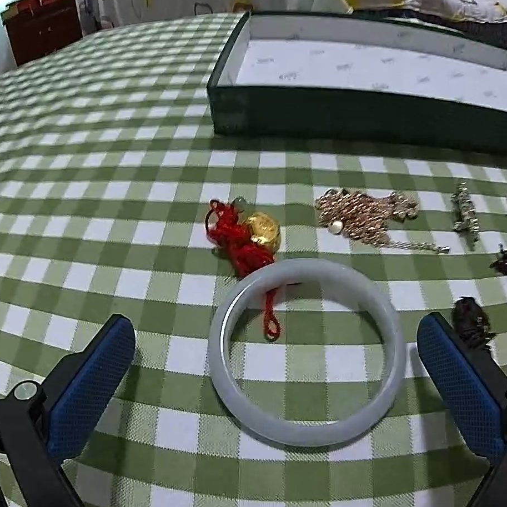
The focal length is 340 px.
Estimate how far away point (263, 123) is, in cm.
19.9
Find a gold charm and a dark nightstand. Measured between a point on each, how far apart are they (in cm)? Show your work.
Gold charm: at (262, 225), depth: about 15.2 cm
Dark nightstand: at (40, 30), depth: about 137.7 cm
Gap in the image plane: about 173.7 cm
Depth gap = 137.7 - 15.2 = 122.5 cm
Straight-line distance = sqrt(gap in the image plane^2 + depth gap^2) = sqrt(173.7^2 + 122.5^2) = 212.6 cm
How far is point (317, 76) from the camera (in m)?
0.270
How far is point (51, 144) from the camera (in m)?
0.212
